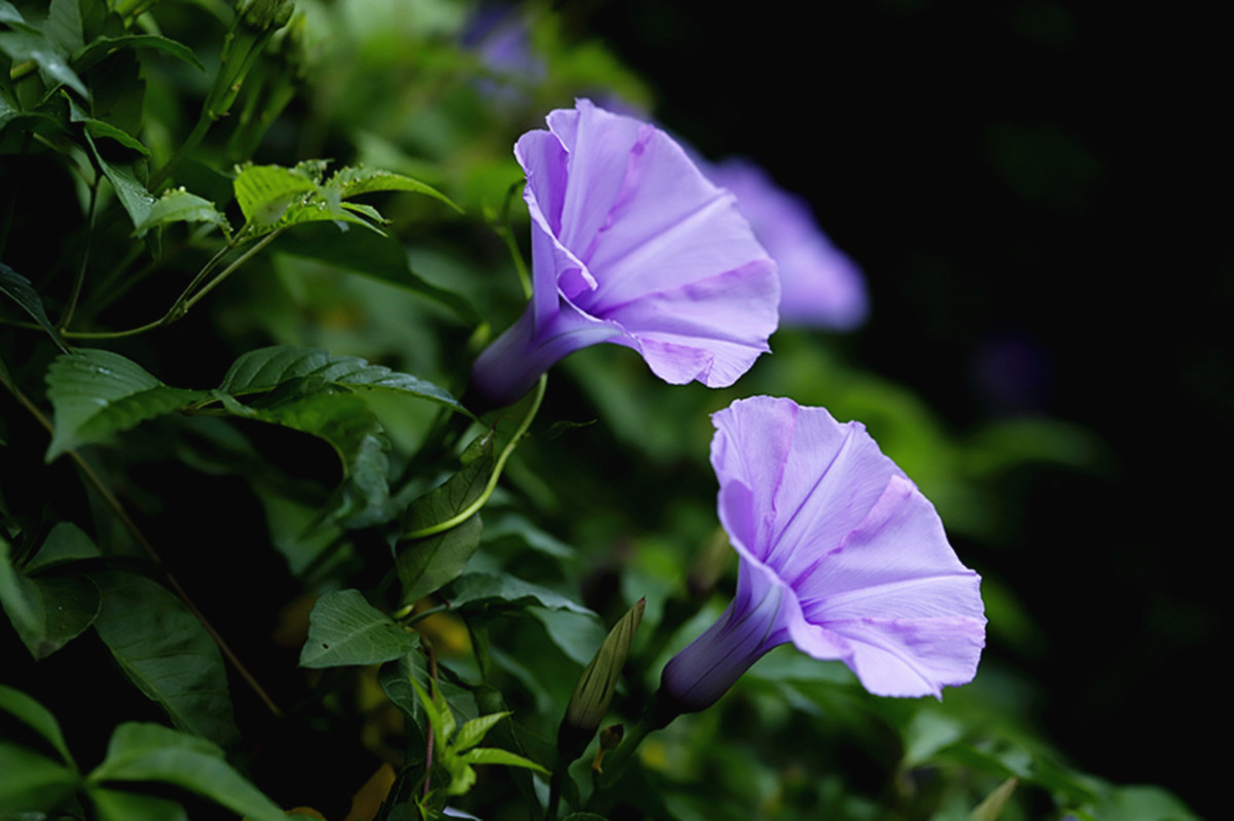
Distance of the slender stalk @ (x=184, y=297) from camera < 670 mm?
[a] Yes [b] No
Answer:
a
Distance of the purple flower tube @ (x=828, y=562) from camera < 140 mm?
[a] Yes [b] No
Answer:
b
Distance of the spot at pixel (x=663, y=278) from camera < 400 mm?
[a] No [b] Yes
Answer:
b
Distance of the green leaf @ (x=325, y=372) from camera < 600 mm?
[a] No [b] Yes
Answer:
b
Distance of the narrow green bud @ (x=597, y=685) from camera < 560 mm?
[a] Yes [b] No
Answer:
a
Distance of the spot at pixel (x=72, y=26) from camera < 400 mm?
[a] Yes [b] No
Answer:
a
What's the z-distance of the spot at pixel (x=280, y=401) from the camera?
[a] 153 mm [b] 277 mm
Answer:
b
